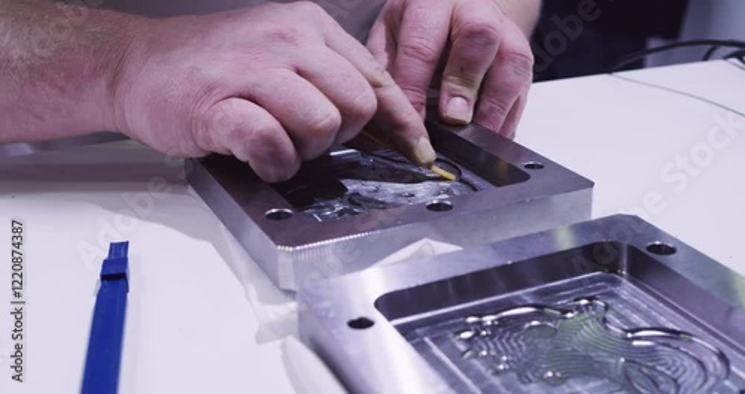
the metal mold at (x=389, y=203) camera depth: 0.670 m
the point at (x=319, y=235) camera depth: 0.615 m
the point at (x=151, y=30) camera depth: 0.728 m
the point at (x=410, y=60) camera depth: 0.785 m
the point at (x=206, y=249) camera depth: 0.656 m
